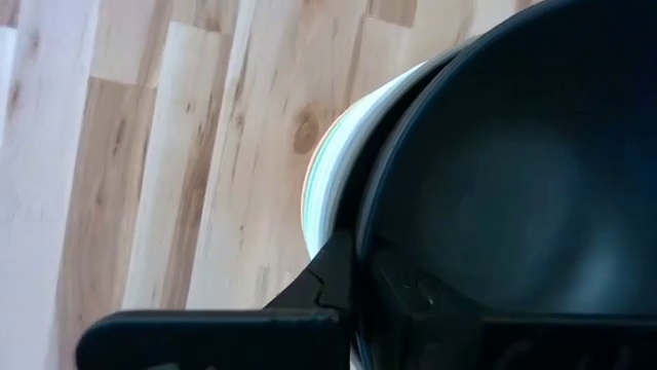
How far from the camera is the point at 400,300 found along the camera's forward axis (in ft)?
0.210

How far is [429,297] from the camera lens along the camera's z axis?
2.50 inches

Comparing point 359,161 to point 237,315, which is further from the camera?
point 359,161

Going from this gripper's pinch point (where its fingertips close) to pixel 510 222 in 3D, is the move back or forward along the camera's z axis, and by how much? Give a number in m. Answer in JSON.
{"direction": "forward", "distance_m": 0.028}

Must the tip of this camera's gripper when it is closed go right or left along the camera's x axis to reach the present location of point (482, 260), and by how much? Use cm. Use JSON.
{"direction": "right", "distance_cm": 5.3}

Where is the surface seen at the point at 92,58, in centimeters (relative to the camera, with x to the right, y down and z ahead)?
(-16.1, -8.8, 22.2)

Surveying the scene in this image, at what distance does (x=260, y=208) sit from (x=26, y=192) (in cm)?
15.6

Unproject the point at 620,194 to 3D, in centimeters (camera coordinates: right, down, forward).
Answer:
(12.1, 0.3, 13.8)

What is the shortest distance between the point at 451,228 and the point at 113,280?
237mm

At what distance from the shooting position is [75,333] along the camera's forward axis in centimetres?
23.8

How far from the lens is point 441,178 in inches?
4.97

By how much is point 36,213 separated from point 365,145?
246 millimetres

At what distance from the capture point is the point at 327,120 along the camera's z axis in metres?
0.257

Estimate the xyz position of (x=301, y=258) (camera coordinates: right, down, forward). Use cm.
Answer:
(-2.3, 5.6, 26.4)

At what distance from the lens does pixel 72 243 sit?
231 millimetres

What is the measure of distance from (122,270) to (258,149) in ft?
0.432

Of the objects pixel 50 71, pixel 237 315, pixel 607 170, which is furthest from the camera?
pixel 50 71

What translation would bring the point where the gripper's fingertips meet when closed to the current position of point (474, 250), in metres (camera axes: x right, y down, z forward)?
(0.049, 0.006, 0.026)

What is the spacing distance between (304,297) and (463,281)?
9.6 centimetres

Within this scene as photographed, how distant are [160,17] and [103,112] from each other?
76 millimetres

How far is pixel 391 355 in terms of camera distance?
71 mm

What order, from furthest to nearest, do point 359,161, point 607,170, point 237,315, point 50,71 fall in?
point 50,71 → point 607,170 → point 359,161 → point 237,315

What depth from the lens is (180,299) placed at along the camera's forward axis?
0.820ft

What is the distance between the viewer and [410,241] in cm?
12.6

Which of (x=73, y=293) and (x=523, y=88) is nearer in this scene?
(x=523, y=88)

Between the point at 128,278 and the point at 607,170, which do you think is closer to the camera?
the point at 607,170

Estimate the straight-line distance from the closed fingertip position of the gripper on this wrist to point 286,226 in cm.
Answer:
15.7
